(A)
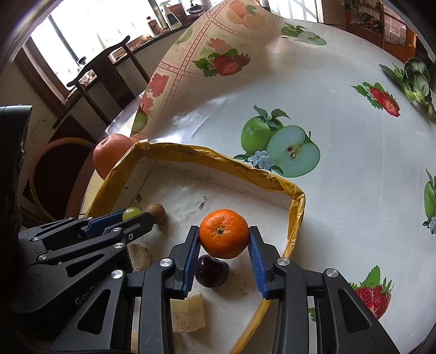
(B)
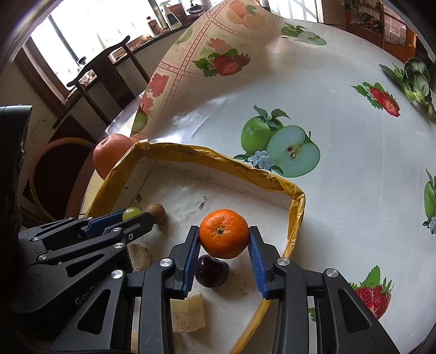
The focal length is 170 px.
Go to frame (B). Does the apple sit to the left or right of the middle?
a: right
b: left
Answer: a: right
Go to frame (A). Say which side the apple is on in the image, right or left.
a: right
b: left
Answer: a: right
